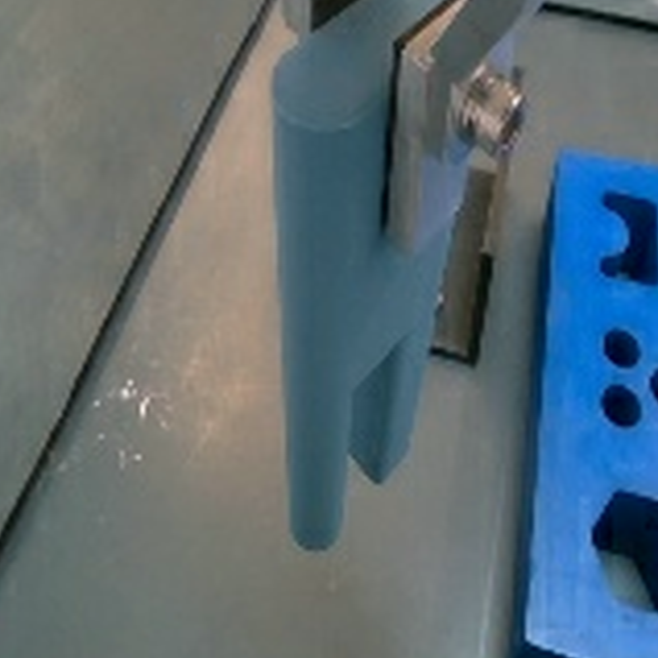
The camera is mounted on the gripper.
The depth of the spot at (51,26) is 42 centimeters.
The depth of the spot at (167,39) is 48 centimeters.
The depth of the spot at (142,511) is 36 centimeters.
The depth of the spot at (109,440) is 38 centimeters.
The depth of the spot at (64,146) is 41 centimeters.
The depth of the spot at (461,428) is 37 centimeters.
